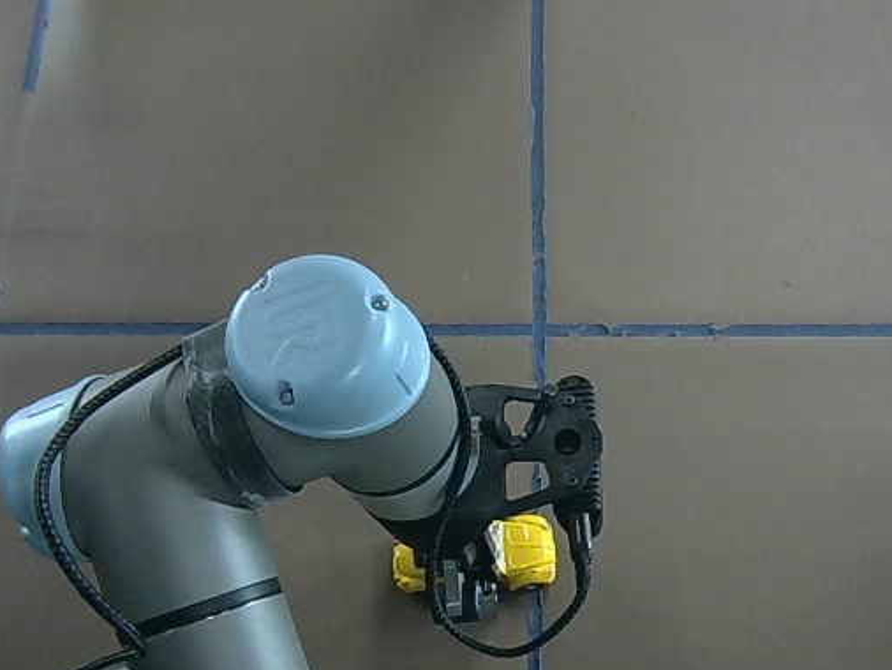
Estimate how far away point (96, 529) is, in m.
0.534
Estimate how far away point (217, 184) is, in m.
0.938
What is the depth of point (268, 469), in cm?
53.8
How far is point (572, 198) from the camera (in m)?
0.939
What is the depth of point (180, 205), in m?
0.932
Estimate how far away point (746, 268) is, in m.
0.921
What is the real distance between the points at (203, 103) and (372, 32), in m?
0.146
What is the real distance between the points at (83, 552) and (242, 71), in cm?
55.7
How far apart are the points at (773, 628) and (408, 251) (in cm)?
38.7
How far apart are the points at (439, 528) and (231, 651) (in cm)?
14.9
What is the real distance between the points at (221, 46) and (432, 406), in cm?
56.9
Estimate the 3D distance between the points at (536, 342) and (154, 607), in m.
0.425
